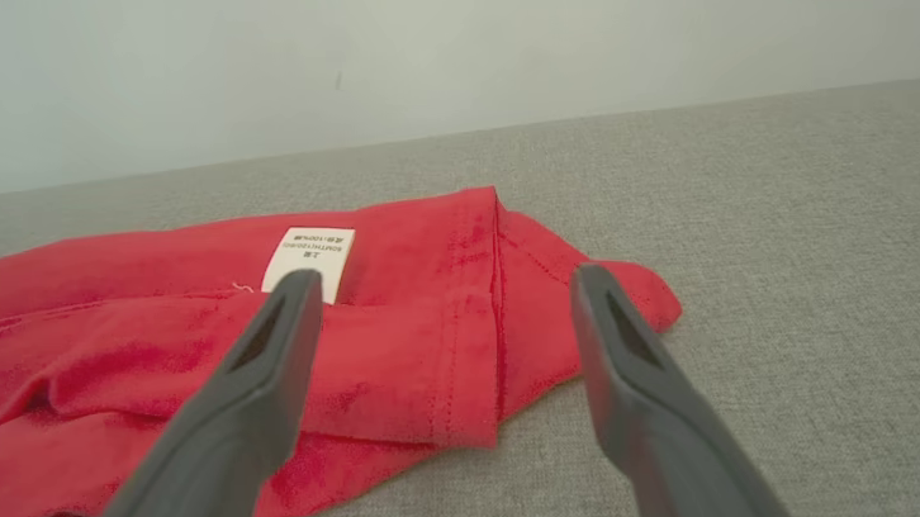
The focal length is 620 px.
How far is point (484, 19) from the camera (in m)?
0.515
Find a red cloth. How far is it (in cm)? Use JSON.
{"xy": [3, 439], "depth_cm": 16.7}
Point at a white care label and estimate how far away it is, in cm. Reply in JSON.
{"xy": [312, 248], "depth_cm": 22.1}
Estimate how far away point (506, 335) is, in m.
0.208
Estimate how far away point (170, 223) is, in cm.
33.1
